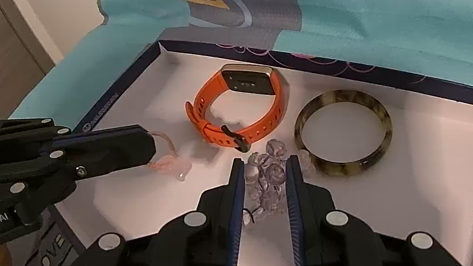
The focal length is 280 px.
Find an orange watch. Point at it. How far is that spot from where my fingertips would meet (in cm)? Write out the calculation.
Where the fingertips would meet: pixel (265, 174), depth ~ 12.9 cm
Orange watch: pixel (237, 77), depth ~ 20.8 cm
Ahead = object depth - fingertip depth = 20.8 - 12.9 = 7.9 cm
Right of the fingertips ~ -2.0 cm
Down from the fingertips ~ -5.2 cm
Straight-line distance = sqrt(ahead**2 + right**2 + down**2) = sqrt(7.9**2 + (-2.0)**2 + (-5.2)**2) = 9.7 cm
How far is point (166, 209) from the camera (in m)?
0.165
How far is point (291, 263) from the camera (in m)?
0.126
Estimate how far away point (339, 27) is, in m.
0.261
